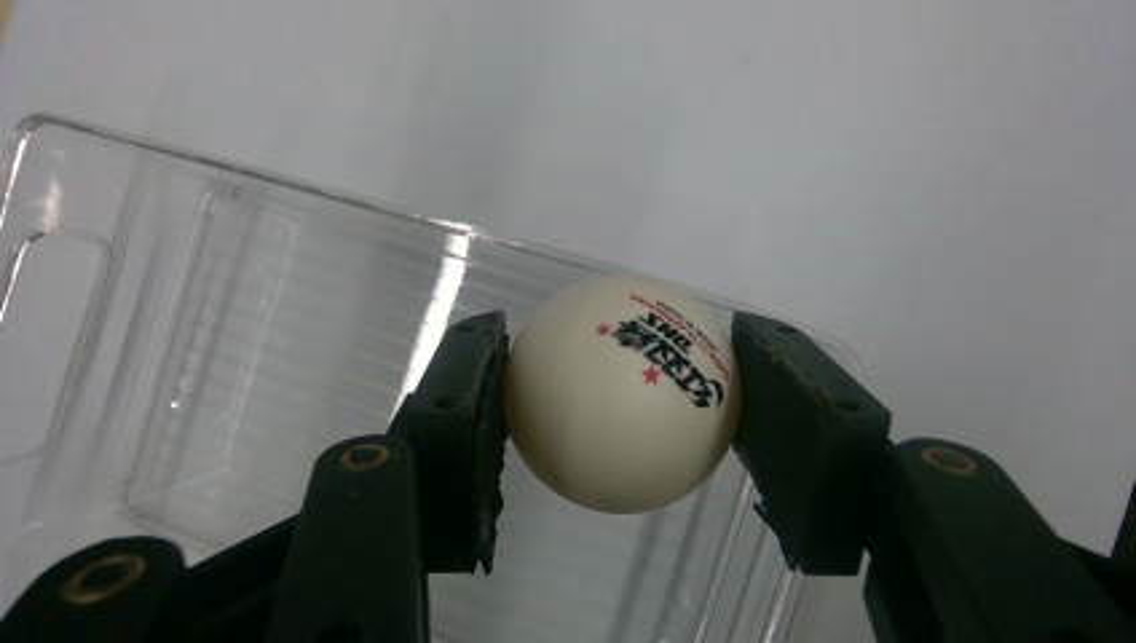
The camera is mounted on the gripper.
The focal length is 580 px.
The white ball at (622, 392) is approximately 3.3 centimeters in width.
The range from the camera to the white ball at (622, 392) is 7.1 centimeters.
